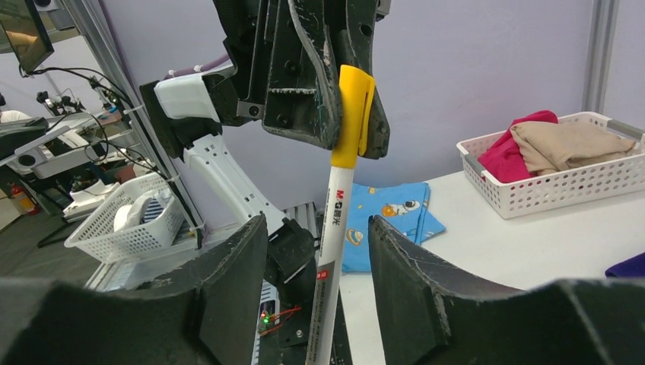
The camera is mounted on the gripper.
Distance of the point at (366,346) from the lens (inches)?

18.4

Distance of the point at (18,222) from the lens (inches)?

147.4

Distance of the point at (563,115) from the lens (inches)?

31.8

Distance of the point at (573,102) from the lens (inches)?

31.3

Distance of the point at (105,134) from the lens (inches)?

24.7

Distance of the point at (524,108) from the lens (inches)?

31.2

